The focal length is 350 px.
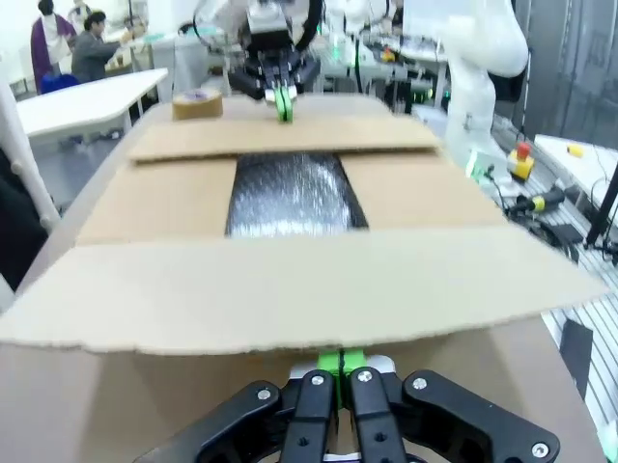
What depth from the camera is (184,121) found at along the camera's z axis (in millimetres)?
694

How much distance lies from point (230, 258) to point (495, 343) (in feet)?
0.844

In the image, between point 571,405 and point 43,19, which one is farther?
point 43,19

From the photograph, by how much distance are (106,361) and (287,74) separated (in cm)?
38.2

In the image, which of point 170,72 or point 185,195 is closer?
point 185,195

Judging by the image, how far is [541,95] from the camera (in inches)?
108.58

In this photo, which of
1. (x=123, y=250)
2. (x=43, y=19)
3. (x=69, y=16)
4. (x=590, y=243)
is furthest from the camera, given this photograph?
(x=69, y=16)

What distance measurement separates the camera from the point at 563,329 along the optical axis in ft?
1.498

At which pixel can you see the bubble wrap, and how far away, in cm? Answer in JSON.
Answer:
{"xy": [294, 194], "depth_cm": 29.7}

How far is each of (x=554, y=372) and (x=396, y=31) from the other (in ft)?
9.743

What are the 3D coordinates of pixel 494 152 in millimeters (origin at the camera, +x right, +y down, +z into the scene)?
(462, -202, 756)

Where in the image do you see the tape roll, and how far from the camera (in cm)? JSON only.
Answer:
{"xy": [198, 103], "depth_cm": 67.6}

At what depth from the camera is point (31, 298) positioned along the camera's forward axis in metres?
0.150

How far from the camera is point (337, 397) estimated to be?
108 millimetres

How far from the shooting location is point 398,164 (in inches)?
13.06

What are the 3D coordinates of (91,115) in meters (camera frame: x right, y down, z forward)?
(-0.636, -0.354, 0.852)

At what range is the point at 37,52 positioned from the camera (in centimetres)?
268.7

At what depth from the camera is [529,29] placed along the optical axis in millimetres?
2541

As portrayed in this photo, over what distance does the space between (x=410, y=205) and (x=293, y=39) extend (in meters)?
0.309
